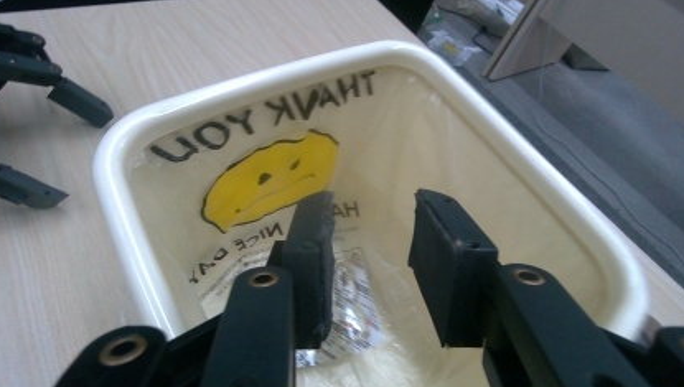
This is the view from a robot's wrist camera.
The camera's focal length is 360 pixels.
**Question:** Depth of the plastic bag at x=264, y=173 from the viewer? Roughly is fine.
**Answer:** 19 centimetres.

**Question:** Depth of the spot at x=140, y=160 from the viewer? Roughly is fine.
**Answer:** 13 centimetres.

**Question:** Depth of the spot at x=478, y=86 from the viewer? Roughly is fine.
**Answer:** 154 centimetres.

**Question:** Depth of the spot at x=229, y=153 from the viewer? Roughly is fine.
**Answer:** 16 centimetres.

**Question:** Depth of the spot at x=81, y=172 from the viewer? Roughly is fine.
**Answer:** 26 centimetres.

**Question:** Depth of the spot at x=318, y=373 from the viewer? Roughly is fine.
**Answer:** 22 centimetres.

